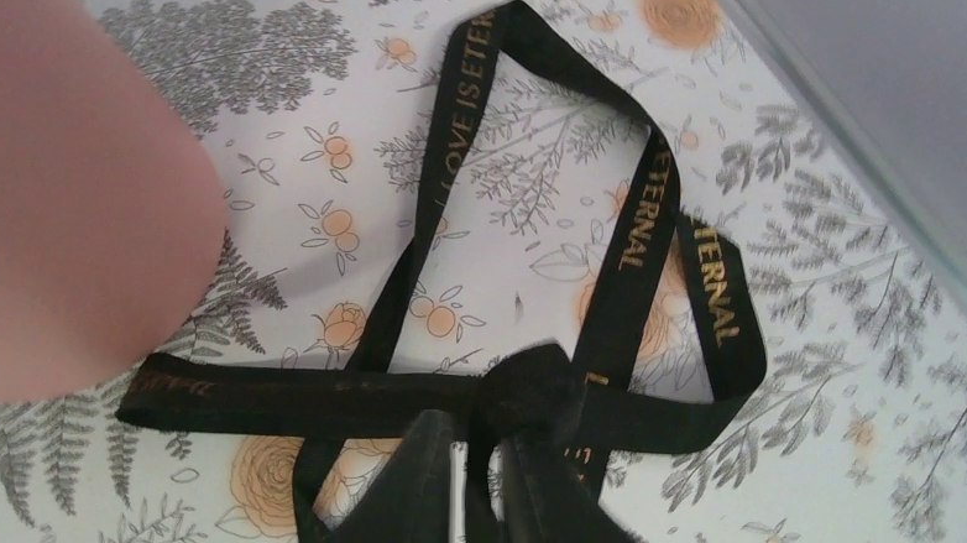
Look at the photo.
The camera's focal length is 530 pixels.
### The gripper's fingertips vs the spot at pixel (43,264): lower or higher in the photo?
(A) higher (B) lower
(B)

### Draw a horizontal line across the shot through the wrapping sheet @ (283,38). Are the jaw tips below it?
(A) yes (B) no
(A)

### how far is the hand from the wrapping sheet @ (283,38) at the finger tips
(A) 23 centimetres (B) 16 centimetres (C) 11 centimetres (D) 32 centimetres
(A)

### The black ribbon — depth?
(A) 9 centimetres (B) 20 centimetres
(B)

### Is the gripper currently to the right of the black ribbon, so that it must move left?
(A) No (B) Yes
(B)

